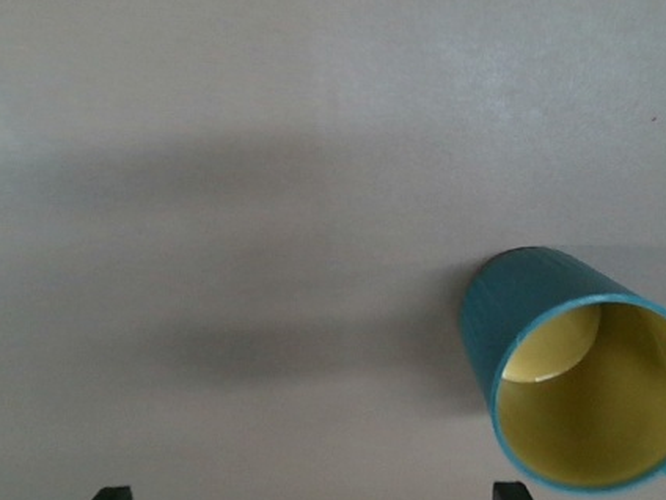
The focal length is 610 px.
[request] What distance separates the spot at pixel x=297, y=11 from the camera?
[reply] 29.0 cm
[request] Estimate, in the real 3D scene, the distance from the spot at pixel x=291, y=88 to the spot at pixel x=393, y=375.
[reply] 15.6 cm
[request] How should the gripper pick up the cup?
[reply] Grip it gently by the sides or the rim, and keep it upright in case there is something inside.
[request] Is the separation between the cup at x=586, y=365 and the camera under 50 cm? Write 1 for yes and 0 for no.
[reply] 1
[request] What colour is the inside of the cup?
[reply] The inside of the cup is yellow.
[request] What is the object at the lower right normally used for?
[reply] Holding drinks
[request] So is the spot at pixel x=335, y=277 further from the camera than 10 cm, would you say? Write 1 for yes and 0 for no.
[reply] 1
